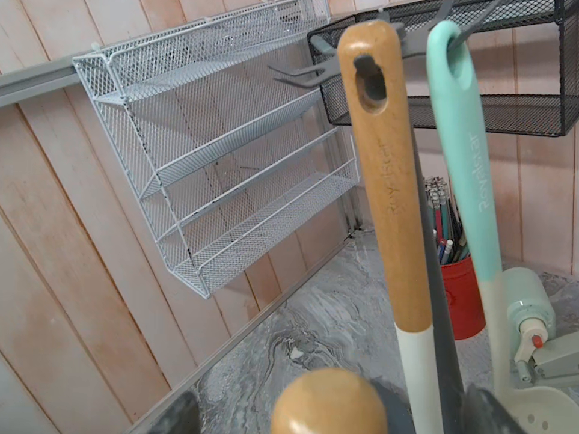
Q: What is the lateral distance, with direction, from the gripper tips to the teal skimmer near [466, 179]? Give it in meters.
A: right: 0.051 m
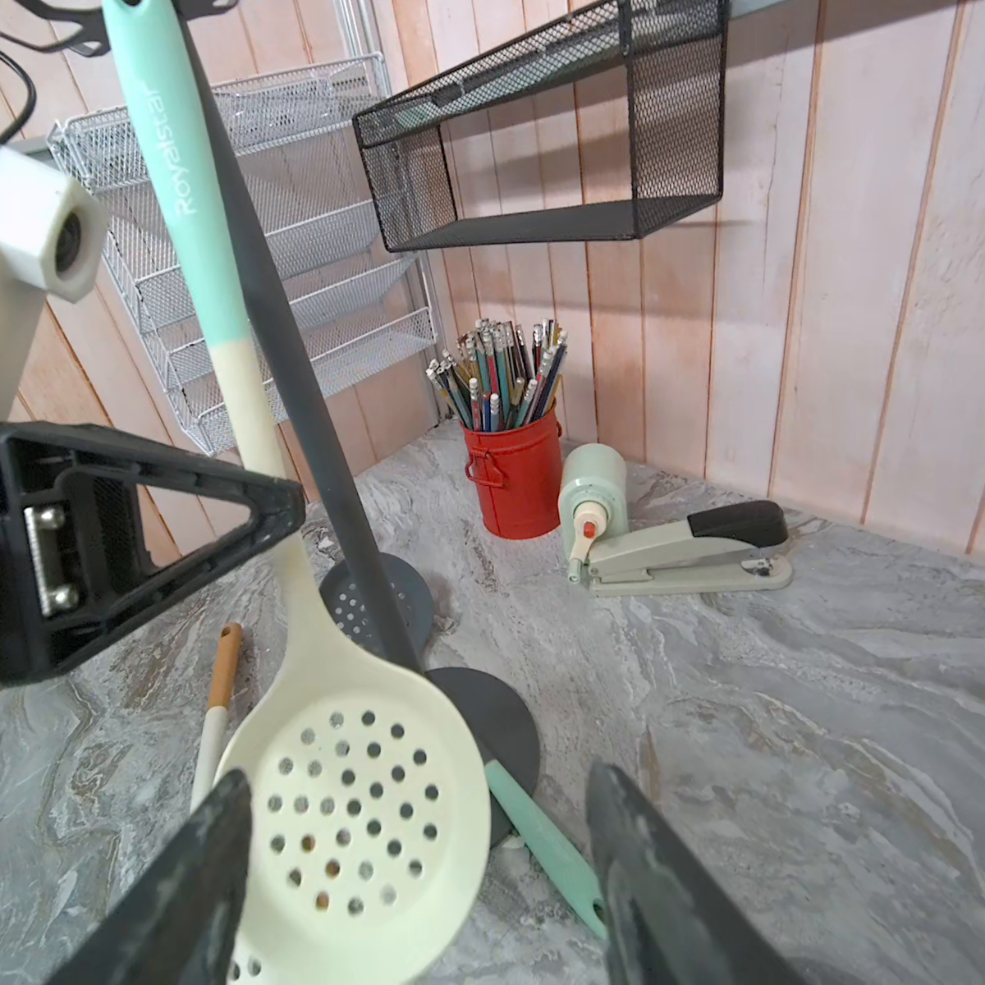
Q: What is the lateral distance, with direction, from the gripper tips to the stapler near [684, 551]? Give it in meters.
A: right: 0.202 m
